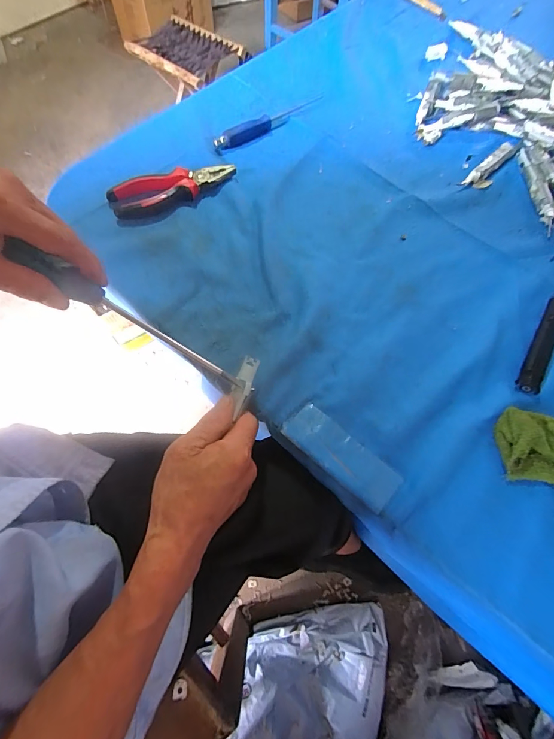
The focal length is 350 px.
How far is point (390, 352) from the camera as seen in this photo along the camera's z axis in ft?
1.231

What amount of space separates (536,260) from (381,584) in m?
0.617

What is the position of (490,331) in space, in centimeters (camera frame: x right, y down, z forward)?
(23.2, -4.1, 38.6)

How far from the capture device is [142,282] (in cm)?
40.4

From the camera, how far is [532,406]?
1.147 feet

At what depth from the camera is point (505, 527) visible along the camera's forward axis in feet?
1.011

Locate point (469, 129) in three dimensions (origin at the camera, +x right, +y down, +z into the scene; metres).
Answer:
(0.285, -0.356, 0.526)

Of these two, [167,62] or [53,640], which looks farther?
[167,62]

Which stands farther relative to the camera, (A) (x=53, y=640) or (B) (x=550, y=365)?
(B) (x=550, y=365)

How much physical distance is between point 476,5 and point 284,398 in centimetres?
87.4

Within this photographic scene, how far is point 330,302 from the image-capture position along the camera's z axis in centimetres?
40.0

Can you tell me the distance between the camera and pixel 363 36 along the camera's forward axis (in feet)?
2.065

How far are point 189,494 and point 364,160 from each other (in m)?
0.480

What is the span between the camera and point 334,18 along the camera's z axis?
66.1cm

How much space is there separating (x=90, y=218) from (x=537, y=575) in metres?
0.596

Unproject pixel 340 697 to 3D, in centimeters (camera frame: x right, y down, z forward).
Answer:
(13.2, 67.7, 73.4)

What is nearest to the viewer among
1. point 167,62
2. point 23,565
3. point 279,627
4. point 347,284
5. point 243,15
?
point 23,565

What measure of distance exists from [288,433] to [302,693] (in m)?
0.719

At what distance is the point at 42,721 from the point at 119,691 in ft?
0.148

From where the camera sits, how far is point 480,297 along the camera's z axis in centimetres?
40.8

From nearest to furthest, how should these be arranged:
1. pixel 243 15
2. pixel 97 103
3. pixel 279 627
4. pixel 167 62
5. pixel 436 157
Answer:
pixel 436 157, pixel 279 627, pixel 167 62, pixel 97 103, pixel 243 15

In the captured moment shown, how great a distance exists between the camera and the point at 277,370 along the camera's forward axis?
363 millimetres
